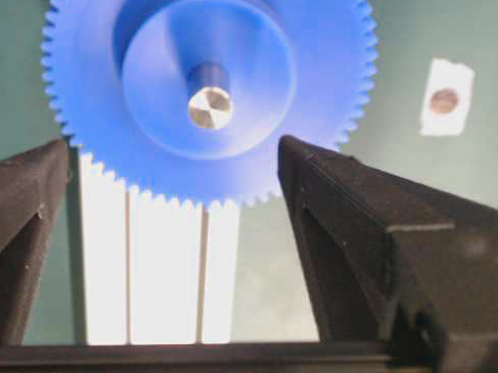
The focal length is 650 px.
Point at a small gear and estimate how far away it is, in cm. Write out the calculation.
Pixel: (209, 31)
Edges: (47, 25), (374, 70)
Size in pixels = √((374 - 47)² + (70 - 25)²) = 330 px
True size ≈ 10.2 cm
Distance = focal length × true size / size in pixels = 650 × 10.2 / 330 = 20.1 cm
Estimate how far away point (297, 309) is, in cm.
31.4
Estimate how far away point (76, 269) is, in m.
0.299
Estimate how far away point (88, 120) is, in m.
0.209
